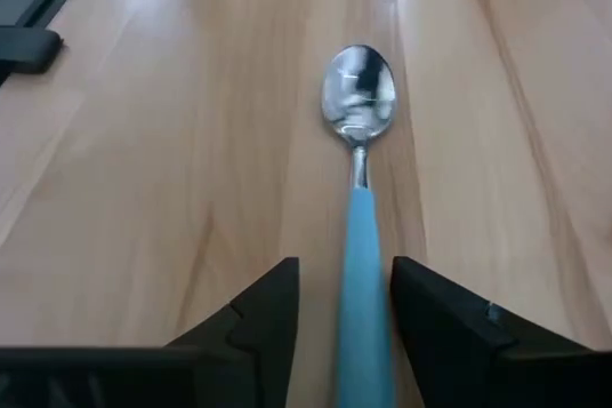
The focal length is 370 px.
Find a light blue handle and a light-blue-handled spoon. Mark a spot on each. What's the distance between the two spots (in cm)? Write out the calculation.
Light blue handle: at (364, 337), depth: about 9.0 cm
Light-blue-handled spoon: at (359, 90), depth: about 13.4 cm
Offset in the image plane: about 7.4 cm
Depth offset = 13.4 - 9.0 = 4.4 cm
Distance = sqrt(offset in the image plane^2 + depth offset^2) = sqrt(7.4^2 + 4.4^2) = 8.6 cm
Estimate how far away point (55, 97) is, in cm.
15.2
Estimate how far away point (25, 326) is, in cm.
10.1
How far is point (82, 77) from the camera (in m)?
0.159
